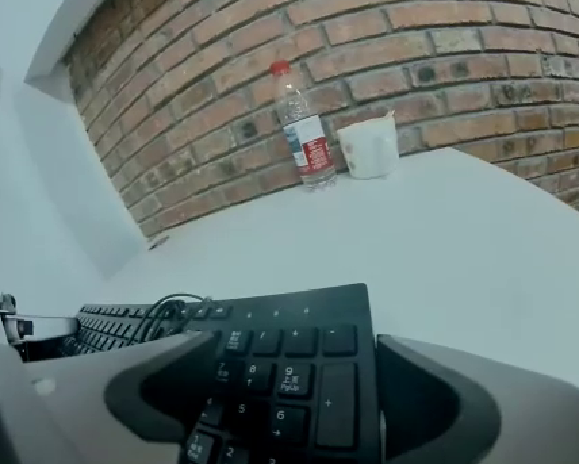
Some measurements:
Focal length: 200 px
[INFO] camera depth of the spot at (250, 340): 10.3 cm
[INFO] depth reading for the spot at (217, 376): 9.2 cm
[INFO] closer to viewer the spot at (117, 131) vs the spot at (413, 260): the spot at (413, 260)
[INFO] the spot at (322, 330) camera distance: 9.7 cm
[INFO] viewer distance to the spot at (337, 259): 18.0 cm
